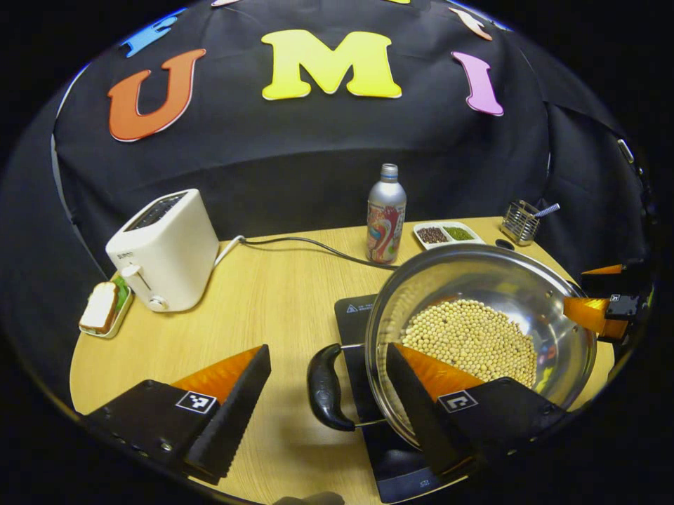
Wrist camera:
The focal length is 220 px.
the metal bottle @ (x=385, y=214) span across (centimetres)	5.6
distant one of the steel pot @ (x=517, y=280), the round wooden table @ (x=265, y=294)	round wooden table
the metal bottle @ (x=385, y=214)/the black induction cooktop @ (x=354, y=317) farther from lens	metal bottle
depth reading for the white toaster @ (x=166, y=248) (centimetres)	22.4
